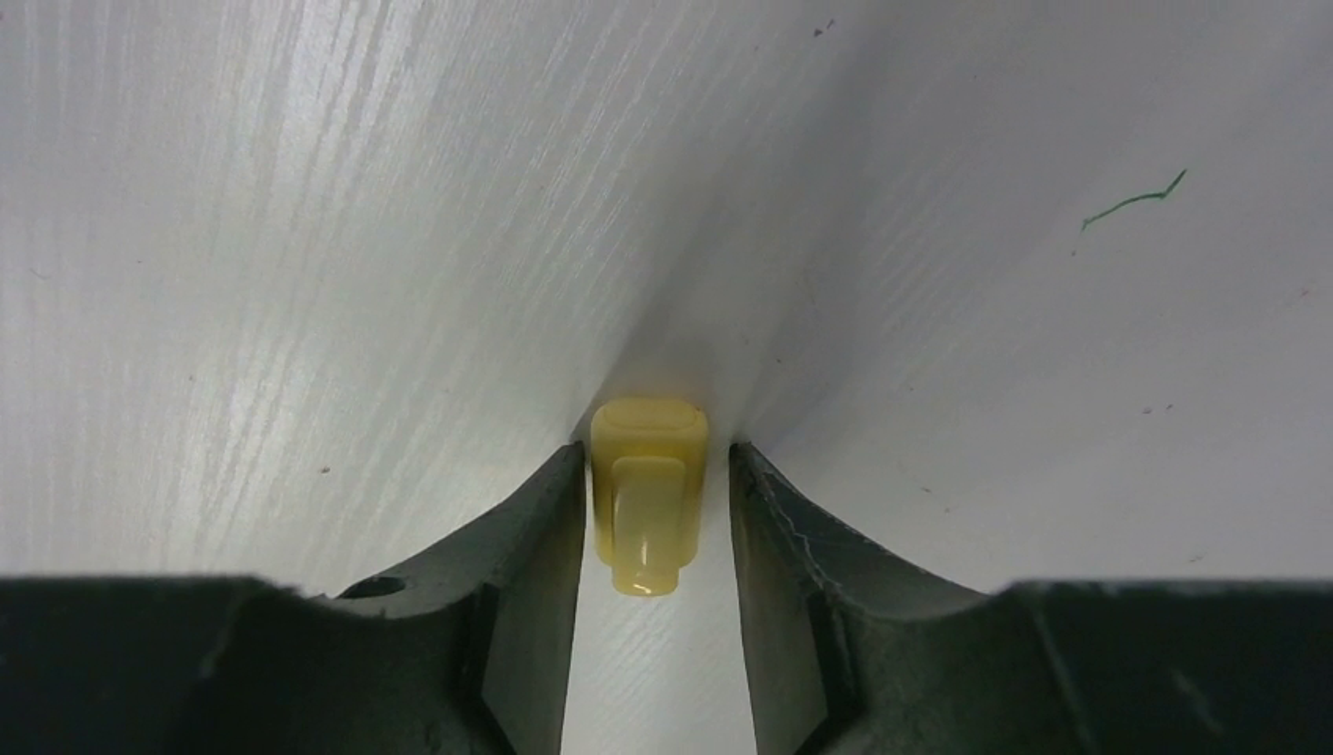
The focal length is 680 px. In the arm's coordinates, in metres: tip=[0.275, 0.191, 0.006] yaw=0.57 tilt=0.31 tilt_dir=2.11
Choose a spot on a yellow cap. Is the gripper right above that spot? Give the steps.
Yellow cap: at (649, 431)
Where the gripper would land: (655, 456)
Offset right in the picture ≈ -0.001 m
Offset up in the picture ≈ 0.014 m
Picture right, in the arm's axes = (cos(yaw), sin(yaw)) = (cos(0.57), sin(0.57)) = (0.842, 0.540)
Picture up, in the arm's axes = (-sin(yaw), cos(yaw)) = (-0.540, 0.842)
Move = offset right · picture right + offset up · picture up = -0.001 · (0.842, 0.540) + 0.014 · (-0.540, 0.842) = (-0.008, 0.011) m
Target = tip + move = (0.275, 0.191) + (-0.008, 0.011) = (0.267, 0.202) m
Length of the move = √((-0.008)² + 0.011²) = 0.014 m
Lined up (within 0.02 m)? 0.014 < 0.02, so yes
